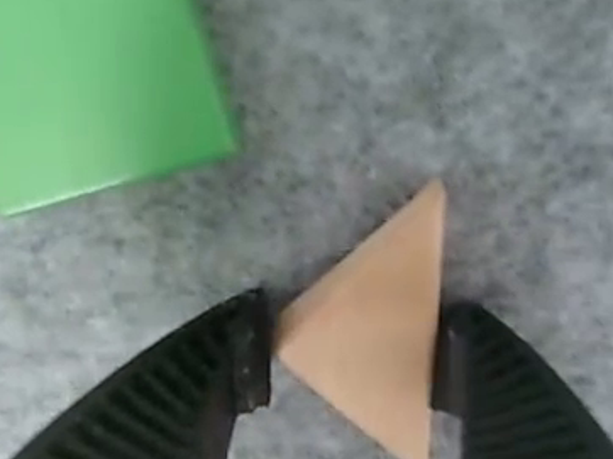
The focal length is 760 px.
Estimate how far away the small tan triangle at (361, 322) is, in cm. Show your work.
Physical span: about 2.5 cm
Edge pixels: (277, 317), (438, 328)
Apparent span = sqrt((438 - 277)^2 + (328 - 317)^2) = 161 px
Depth = focal length * physical span / apparent span = 760 * 2.5 / 161 = 11.8 cm
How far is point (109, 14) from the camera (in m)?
0.097
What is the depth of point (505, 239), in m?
0.118
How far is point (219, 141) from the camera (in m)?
0.104
